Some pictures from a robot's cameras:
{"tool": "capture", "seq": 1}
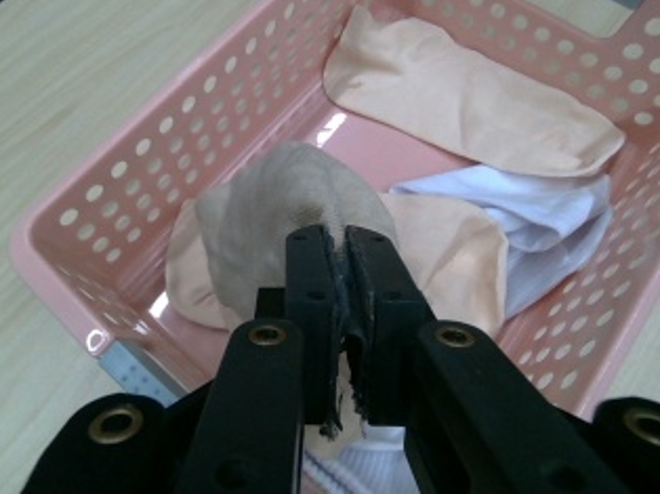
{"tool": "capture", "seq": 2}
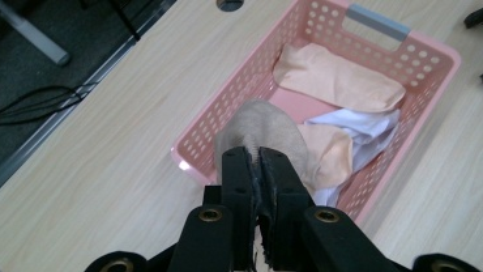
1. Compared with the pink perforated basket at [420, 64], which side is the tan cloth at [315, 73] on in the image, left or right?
left
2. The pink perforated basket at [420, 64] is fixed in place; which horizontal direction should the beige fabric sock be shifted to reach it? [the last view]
right
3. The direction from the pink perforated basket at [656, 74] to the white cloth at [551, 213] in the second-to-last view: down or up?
down
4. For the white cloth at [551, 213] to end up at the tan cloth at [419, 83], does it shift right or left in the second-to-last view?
left
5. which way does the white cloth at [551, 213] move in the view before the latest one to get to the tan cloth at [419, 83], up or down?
up
